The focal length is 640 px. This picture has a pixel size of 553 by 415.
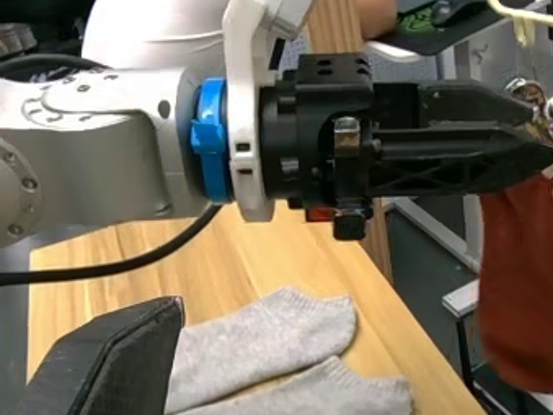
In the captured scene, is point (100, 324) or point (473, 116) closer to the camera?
point (100, 324)

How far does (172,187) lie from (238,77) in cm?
5.0

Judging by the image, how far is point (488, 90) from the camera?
0.246 metres

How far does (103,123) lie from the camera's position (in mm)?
233

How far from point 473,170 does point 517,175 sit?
0.019 m

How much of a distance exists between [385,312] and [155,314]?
0.415 meters

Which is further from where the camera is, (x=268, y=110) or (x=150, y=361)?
(x=268, y=110)

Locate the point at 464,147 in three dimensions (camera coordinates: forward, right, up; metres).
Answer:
(0.230, 0.069, 0.022)

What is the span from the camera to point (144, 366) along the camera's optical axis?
8.8 cm

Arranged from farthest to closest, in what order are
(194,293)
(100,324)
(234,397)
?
(194,293) → (234,397) → (100,324)

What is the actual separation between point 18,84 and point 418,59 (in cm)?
83.9

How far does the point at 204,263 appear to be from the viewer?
598 mm

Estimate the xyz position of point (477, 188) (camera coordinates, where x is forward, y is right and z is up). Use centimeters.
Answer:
(23.9, 7.7, 0.7)

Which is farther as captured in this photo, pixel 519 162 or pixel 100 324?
pixel 519 162

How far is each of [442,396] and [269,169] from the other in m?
0.250

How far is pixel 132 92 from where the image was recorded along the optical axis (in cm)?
24.3

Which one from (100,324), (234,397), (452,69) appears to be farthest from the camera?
(452,69)

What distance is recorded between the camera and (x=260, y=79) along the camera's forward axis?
244 millimetres

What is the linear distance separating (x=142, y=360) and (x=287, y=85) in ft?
0.581

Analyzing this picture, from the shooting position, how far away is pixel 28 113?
0.238 meters

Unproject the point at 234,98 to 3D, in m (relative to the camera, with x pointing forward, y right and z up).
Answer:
(0.240, -0.015, 0.040)

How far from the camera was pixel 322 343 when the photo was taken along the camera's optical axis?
1.527 ft

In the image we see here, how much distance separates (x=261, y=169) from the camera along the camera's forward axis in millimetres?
245
